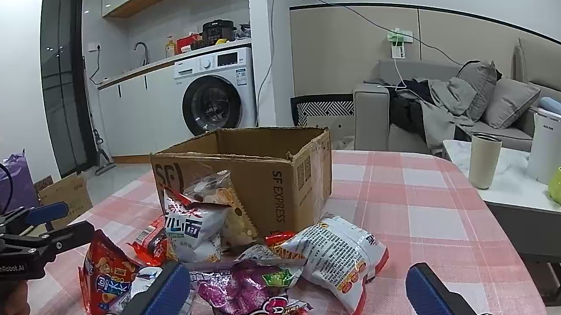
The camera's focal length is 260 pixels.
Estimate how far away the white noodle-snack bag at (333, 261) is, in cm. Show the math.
True span: about 6.0 cm
Endpoints: (315, 283), (363, 229)
Span in pixels = sqrt((363 - 315)^2 + (283 - 229)^2) = 72 px
Distance = focal length * true span / span in pixels = 260 * 6.0 / 72 = 21.7 cm
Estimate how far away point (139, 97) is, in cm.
195.5
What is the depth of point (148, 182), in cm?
51.9
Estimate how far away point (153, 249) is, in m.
0.259
